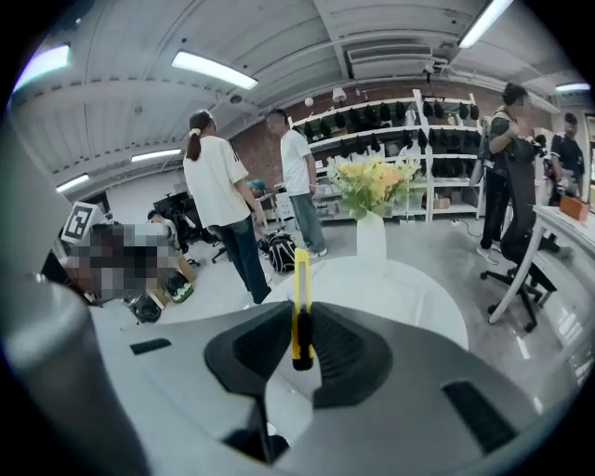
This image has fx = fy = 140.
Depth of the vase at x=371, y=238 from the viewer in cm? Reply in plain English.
Roughly 30 cm from the viewpoint.

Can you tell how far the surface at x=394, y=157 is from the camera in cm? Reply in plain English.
Approximately 164 cm.

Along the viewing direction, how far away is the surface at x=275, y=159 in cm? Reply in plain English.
Roughly 297 cm.

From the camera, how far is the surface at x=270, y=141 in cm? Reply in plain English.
It's about 282 cm away.

